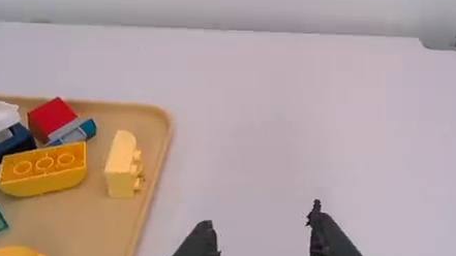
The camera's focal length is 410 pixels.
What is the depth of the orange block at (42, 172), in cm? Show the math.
True size: about 4.0 cm
Opposite edges: (39, 147), (46, 193)
Size in pixels = sqrt((46 - 39)^2 + (193 - 147)^2) = 47 px
Distance from the camera = focal length * true size / size in pixels = 410 * 4.0 / 47 = 34.9 cm
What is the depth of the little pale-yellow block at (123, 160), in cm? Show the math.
True size: about 5.6 cm
Opposite edges: (123, 130), (123, 197)
Size in pixels = 197 - 130 = 67 px
Distance from the camera = focal length * true size / size in pixels = 410 * 5.6 / 67 = 34.3 cm
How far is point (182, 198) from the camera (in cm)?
33.5
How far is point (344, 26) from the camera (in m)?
0.58
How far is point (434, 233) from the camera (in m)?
0.32
